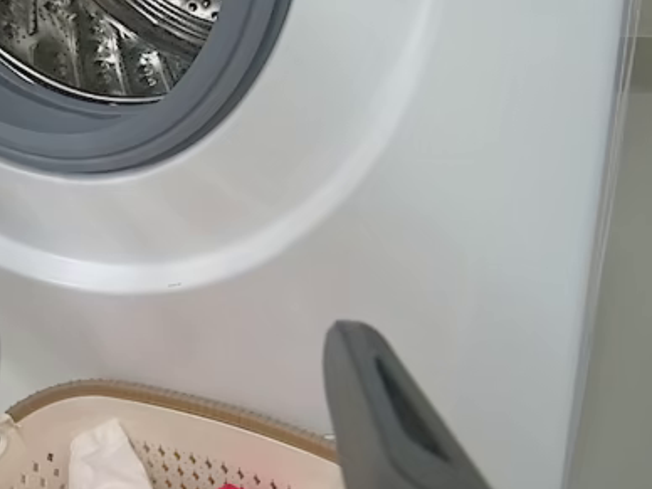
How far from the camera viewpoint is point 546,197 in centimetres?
38.4

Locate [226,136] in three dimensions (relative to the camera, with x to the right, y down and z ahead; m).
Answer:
(-0.053, -0.057, 0.441)

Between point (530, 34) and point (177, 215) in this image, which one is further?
point (177, 215)

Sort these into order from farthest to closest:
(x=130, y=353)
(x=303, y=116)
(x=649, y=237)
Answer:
(x=649, y=237) → (x=130, y=353) → (x=303, y=116)

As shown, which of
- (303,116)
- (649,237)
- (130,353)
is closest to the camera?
(303,116)

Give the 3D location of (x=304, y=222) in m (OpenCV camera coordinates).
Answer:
(-0.012, -0.011, 0.435)

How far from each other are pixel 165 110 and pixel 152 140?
0.091 feet

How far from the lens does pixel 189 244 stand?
48.9 centimetres

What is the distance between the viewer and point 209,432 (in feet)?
1.777

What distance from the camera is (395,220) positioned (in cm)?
41.4

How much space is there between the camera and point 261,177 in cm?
44.6

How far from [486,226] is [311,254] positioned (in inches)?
3.54

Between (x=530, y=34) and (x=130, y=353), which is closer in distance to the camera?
(x=530, y=34)

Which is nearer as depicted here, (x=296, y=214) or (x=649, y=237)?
(x=296, y=214)

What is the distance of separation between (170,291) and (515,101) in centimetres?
23.1

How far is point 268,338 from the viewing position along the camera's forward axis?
1.618ft

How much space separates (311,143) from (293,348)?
0.428 feet

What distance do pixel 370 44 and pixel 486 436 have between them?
0.740 feet

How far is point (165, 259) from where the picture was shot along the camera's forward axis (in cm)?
50.1

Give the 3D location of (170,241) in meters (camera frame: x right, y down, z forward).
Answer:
(-0.093, -0.002, 0.494)

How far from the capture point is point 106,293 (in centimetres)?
51.5

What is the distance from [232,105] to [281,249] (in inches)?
3.18

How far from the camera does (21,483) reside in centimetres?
54.5
